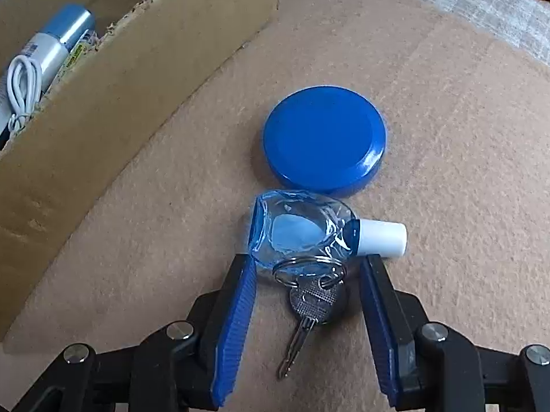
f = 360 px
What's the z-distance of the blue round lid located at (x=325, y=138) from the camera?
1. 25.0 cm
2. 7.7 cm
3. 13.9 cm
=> 3
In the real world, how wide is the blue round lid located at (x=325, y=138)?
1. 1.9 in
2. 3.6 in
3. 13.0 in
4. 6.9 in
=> 1
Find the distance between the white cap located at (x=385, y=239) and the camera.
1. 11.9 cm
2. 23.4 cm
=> 1
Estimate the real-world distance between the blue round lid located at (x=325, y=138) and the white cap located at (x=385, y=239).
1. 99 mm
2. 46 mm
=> 2
